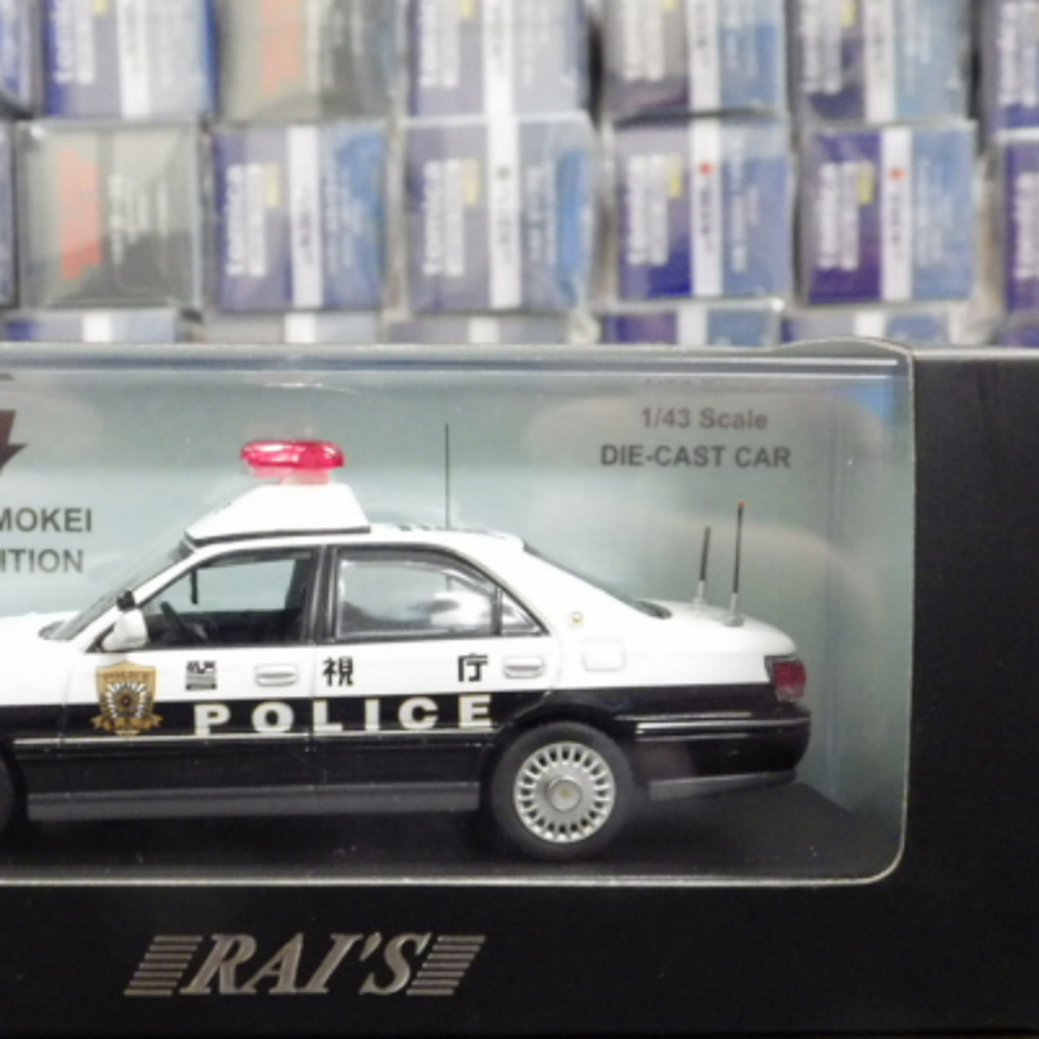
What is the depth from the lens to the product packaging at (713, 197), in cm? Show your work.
Edge pixels: (709, 117), (708, 297)
True size across the view ≈ 4.5 cm
Size in pixels = √((709 − 708)² + (297 − 117)²) = 180 px
Focal length ≈ 1960 px
Distance from the camera = focal length × true size ÷ size in pixels = 1960 × 4.5 ÷ 180 = 49.0 cm
